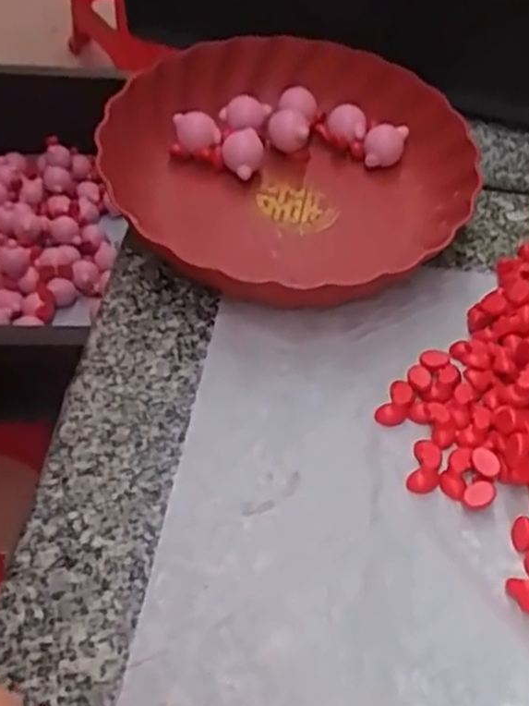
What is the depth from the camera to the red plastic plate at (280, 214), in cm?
49.3
